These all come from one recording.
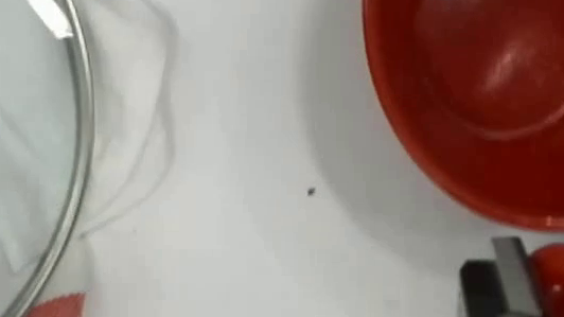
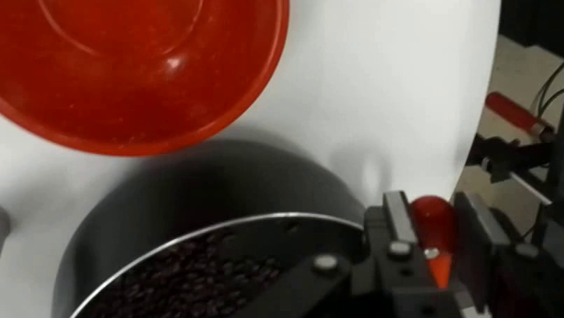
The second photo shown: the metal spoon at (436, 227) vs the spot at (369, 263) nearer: The spot at (369, 263)
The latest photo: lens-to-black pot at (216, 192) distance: 12 inches
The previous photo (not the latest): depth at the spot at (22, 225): 13 inches
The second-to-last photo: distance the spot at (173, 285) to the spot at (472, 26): 7 inches
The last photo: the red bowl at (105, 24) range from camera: 12 inches
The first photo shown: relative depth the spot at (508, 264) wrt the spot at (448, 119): -8 inches
